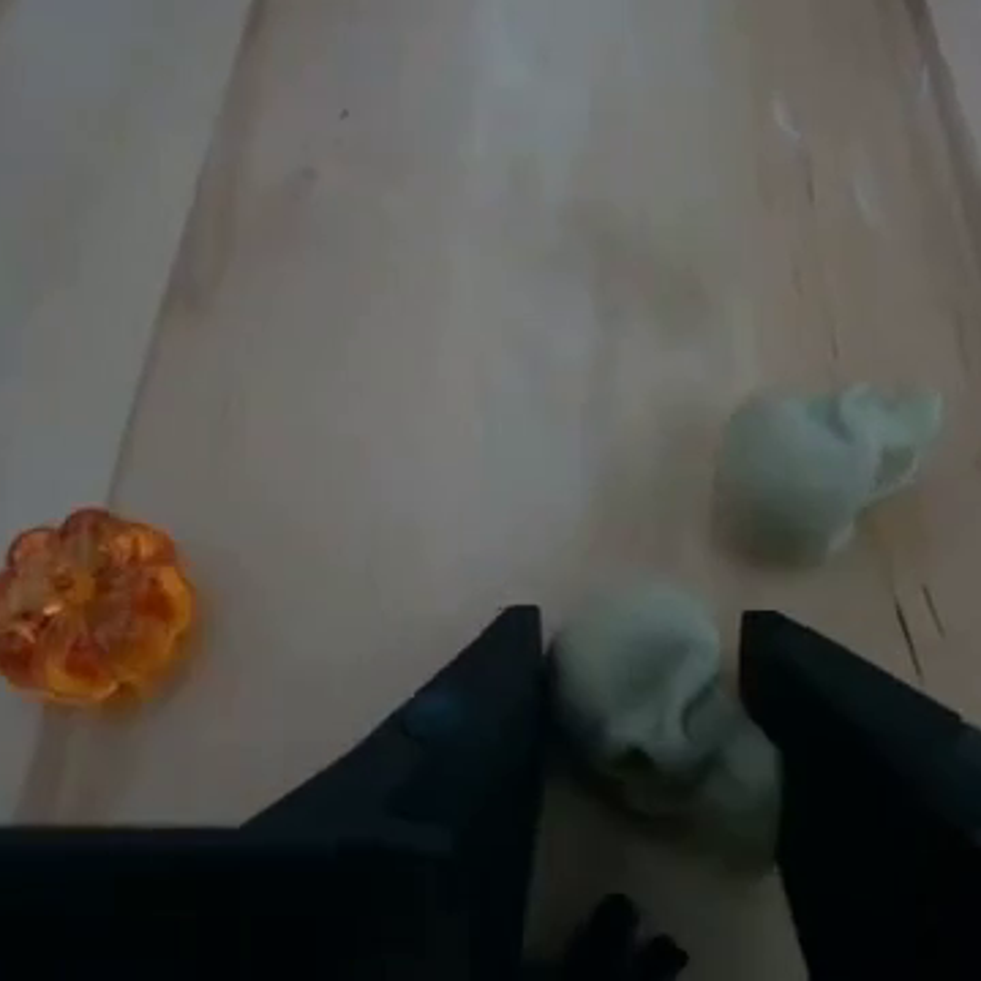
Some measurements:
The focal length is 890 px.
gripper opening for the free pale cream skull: 1.0 in
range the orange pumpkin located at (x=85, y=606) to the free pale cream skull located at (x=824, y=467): 3.4 in
